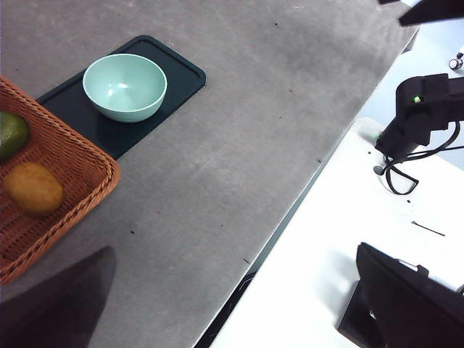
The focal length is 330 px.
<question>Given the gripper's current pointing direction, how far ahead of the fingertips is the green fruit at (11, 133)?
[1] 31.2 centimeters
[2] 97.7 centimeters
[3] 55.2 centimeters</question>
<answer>1</answer>
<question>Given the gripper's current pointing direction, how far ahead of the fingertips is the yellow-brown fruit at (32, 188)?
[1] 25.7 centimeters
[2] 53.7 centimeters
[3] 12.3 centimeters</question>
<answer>1</answer>
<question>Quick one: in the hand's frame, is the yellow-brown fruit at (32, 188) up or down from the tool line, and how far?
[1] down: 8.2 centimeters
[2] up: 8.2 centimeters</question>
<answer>1</answer>
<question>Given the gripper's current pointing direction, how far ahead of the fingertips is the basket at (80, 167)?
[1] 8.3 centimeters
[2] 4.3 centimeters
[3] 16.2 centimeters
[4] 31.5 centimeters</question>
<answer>4</answer>
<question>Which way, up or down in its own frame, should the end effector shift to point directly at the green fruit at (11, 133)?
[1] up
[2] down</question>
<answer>2</answer>
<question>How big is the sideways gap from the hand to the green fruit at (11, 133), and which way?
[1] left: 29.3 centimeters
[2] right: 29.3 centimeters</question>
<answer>1</answer>
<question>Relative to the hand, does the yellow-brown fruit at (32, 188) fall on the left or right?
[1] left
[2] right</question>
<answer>1</answer>
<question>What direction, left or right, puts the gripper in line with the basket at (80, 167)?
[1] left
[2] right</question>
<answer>1</answer>
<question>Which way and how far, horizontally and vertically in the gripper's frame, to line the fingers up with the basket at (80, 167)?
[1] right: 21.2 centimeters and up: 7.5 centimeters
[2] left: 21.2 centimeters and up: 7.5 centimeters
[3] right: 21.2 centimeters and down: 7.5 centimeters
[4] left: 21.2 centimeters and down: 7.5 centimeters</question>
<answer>4</answer>
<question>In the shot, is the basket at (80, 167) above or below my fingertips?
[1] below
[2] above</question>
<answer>2</answer>
